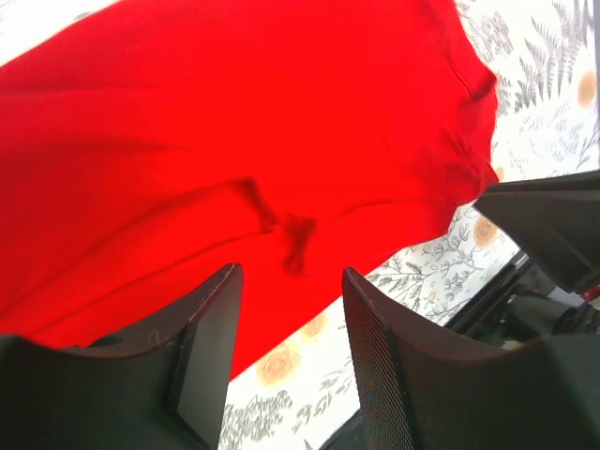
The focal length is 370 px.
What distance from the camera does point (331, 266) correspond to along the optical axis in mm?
287

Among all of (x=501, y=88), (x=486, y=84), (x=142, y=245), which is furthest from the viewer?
(x=501, y=88)

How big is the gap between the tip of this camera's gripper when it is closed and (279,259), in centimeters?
11.3

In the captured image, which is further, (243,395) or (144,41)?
(243,395)

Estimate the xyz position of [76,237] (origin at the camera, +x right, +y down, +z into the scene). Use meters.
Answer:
(-0.114, 0.005, 0.193)

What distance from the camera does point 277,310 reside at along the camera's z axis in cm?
27.2

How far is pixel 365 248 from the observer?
0.979ft

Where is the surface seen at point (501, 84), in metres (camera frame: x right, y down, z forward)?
(0.199, -0.137, 0.347)

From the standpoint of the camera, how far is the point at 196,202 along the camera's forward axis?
0.224 meters

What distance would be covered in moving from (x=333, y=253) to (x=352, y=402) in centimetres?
15.8

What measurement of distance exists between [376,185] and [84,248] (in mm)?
205

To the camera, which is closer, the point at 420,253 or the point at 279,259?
the point at 279,259

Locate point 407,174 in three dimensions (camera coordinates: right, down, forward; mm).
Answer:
(94, -44, 300)

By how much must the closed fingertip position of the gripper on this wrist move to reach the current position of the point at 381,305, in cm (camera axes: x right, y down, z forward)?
(2.5, 0.3, -5.1)

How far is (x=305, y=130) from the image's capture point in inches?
9.66

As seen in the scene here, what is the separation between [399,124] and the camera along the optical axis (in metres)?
0.286

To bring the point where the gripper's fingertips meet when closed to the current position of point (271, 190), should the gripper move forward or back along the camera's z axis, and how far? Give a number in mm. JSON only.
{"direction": "forward", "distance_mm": 96}

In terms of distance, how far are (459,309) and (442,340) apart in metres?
0.362

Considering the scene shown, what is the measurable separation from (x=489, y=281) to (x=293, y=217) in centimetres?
27.7

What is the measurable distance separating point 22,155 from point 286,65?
5.94 inches

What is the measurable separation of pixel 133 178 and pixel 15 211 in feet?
0.185

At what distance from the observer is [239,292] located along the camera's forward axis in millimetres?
146

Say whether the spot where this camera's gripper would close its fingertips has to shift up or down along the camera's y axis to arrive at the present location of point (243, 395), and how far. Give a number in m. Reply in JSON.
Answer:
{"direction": "down", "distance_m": 0.110}

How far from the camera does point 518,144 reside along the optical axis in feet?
1.253

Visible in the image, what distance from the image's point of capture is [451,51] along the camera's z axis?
0.302 meters

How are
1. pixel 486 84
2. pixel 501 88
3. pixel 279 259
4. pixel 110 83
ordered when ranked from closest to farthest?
pixel 110 83, pixel 279 259, pixel 486 84, pixel 501 88
